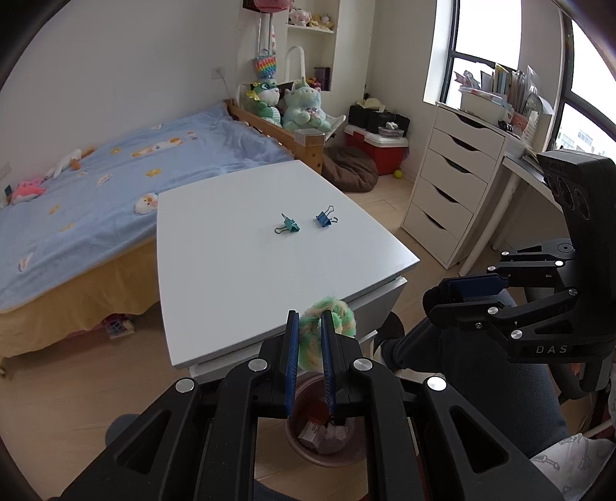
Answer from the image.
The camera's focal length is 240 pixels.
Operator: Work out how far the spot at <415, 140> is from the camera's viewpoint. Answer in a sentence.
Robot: The distance from the camera to the spot at <415, 140> is 4.8 ft.
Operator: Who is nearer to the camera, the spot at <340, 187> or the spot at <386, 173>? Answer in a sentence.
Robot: Between the spot at <340, 187> and the spot at <386, 173>, the one more in the foreground is the spot at <340, 187>.
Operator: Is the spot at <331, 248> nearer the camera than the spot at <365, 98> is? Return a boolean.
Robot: true
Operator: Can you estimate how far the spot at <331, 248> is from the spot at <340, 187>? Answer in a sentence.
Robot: The spot at <340, 187> and the spot at <331, 248> are 3.8 ft apart.
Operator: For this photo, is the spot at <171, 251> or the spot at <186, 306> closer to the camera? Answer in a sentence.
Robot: Looking at the spot at <171, 251> and the spot at <186, 306>, what sits nearer the lens is the spot at <186, 306>.
